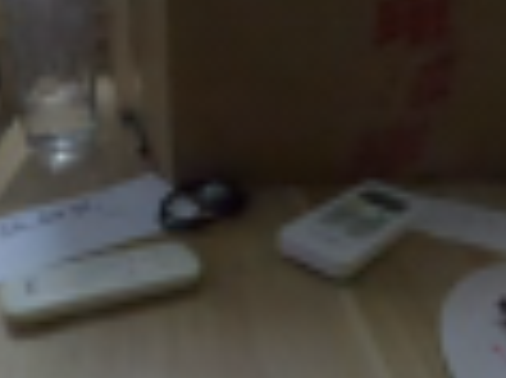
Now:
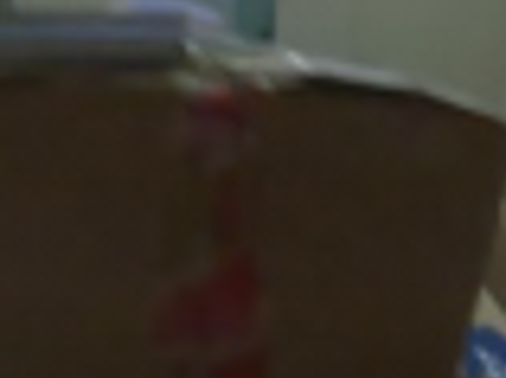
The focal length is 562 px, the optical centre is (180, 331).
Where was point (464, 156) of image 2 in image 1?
out of view
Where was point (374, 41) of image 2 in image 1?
out of view
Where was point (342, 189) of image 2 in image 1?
out of view
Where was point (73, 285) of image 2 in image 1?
out of view
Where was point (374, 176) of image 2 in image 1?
out of view
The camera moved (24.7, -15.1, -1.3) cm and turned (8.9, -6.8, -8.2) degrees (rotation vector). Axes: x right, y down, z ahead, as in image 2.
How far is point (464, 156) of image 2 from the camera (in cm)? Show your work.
In image 1: out of view, so can't triangulate
Estimated depth ≈ 33.3 cm
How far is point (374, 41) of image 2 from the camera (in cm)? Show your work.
In image 1: out of view, so can't triangulate
Estimated depth ≈ 300.1 cm
